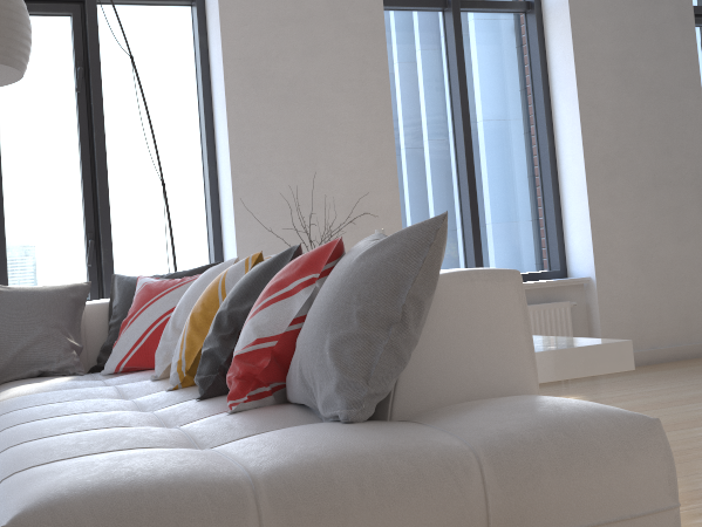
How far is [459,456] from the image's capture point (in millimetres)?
1904

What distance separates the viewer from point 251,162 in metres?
5.88

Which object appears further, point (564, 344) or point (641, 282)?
point (641, 282)

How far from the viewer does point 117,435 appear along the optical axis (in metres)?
2.33

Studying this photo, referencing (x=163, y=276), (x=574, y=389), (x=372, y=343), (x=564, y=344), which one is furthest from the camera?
(x=574, y=389)

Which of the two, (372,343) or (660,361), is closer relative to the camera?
(372,343)

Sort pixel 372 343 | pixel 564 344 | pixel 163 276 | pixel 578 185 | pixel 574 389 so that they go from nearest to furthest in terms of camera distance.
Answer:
1. pixel 372 343
2. pixel 564 344
3. pixel 163 276
4. pixel 574 389
5. pixel 578 185

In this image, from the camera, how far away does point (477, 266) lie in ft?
21.9

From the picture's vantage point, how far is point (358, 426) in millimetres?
2064

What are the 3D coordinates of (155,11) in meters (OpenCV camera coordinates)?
(-1.16, -1.50, 6.20)

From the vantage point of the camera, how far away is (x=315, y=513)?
1.79 metres

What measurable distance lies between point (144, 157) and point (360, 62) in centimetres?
138

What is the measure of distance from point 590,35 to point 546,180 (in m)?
1.01

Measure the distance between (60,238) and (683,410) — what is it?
3.50m

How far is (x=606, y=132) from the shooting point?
6.65 m

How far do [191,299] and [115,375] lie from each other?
2.43 ft

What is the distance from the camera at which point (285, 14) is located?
5973 mm

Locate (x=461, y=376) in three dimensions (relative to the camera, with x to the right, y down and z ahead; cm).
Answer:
(26, 26, 244)

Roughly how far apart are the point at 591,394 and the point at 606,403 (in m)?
0.40

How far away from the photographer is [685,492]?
3120 mm

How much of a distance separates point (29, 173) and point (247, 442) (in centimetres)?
426

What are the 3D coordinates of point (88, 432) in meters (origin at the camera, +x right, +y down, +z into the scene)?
(-0.59, 0.38, 2.43)
